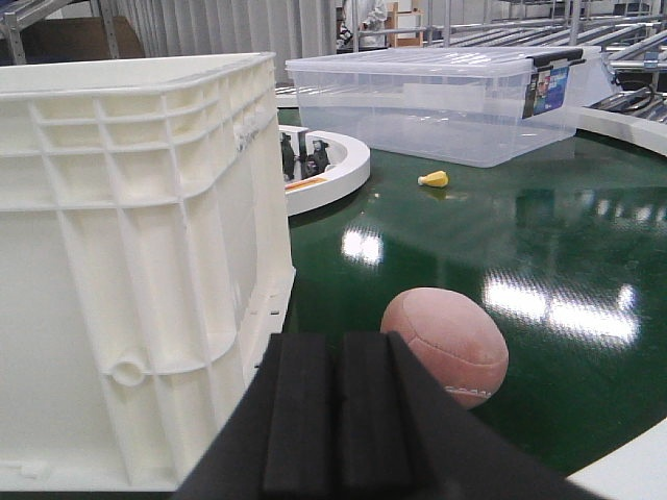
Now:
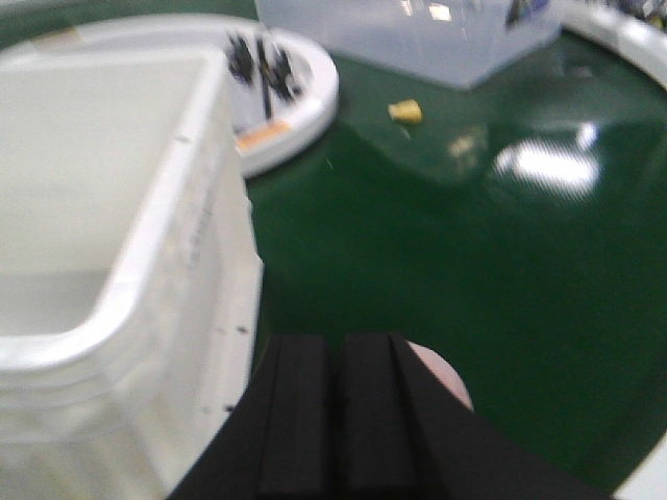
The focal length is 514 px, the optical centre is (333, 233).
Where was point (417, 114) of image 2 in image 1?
[443, 179]
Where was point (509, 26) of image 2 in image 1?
[526, 117]
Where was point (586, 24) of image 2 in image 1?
[601, 125]
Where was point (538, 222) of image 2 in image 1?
[562, 250]
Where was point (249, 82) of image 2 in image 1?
[291, 174]
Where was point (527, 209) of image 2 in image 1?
[551, 241]
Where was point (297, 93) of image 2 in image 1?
hidden
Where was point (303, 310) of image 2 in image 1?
[331, 305]
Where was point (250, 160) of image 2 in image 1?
[288, 203]
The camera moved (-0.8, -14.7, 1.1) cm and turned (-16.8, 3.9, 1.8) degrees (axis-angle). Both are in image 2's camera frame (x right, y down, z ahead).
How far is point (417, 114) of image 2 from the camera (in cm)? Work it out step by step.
In image 1: (443, 179)
Lens distortion: small
With the camera's turn undone = (443, 179) rotated by (16.8, -3.9, -1.8) degrees = (409, 15)
Disparity in y = 15 - 114 = -99 px
Pixels from centre = 15 - 233 = -218 px
Depth = (focal length × move down - pixels from centre × move ahead) / disparity = (514 × (-14.7) - (-218) × 1.1) / (-99) = (-7555.8 - (-239.8)) / (-99) = -7316 / (-99) = 73.9 cm
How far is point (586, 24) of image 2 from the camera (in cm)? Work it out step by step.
In image 1: (601, 125)
Lens distortion: small
With the camera's turn undone = (601, 125) rotated by (16.8, -3.9, -1.8) degrees = (579, -50)
Disparity in y = -50 - 24 = -74 px
Pixels from centre = -50 - 233 = -283 px
Depth = (focal length × move down - pixels from centre × move ahead) / disparity = (514 × (-14.7) - (-283) × 1.1) / (-74) = (-7555.8 - (-311.3)) / (-74) = -7244.5 / (-74) = 97.9 cm
